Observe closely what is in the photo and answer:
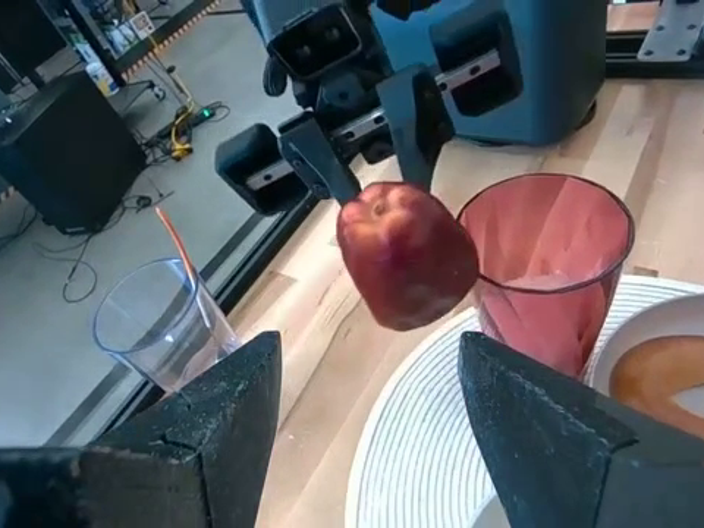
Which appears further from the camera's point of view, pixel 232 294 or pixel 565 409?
pixel 232 294

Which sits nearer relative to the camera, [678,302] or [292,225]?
[678,302]

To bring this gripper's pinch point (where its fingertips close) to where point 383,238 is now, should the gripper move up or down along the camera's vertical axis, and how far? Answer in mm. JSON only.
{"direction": "up", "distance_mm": 31}

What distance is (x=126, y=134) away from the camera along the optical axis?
2.637 m

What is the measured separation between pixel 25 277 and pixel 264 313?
2.414m

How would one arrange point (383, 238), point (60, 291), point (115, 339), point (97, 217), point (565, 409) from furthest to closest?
point (97, 217) → point (60, 291) → point (115, 339) → point (383, 238) → point (565, 409)

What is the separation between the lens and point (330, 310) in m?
0.476

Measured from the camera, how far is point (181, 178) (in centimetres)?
258.3

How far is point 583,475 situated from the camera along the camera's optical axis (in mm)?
64

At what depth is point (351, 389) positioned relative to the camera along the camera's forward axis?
1.351 ft

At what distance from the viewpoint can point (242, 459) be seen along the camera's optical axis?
0.243ft

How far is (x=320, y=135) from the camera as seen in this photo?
0.892ft

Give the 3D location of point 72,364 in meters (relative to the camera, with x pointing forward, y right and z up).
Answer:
(1.816, -1.110, -0.399)

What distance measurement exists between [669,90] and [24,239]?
118.97 inches

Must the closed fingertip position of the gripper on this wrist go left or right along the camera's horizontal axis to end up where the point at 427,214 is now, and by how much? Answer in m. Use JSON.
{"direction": "right", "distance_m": 0.026}

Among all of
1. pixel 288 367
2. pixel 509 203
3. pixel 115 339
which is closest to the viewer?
pixel 509 203

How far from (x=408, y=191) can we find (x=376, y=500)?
24.6 centimetres

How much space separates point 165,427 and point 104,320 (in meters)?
0.323

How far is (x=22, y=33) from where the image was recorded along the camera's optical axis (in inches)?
120.01

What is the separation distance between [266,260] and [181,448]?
1.625 ft

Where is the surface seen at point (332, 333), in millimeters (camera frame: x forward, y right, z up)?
(456, -20, -67)

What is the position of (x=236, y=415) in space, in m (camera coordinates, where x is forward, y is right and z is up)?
(0.071, -0.017, -0.023)

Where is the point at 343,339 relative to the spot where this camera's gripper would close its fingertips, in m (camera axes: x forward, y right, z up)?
(0.338, -0.013, -0.051)

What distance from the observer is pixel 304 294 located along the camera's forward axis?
1.646 ft

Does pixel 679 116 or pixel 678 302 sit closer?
pixel 678 302

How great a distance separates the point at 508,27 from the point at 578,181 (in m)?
0.094

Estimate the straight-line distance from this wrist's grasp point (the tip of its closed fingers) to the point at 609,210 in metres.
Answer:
0.209
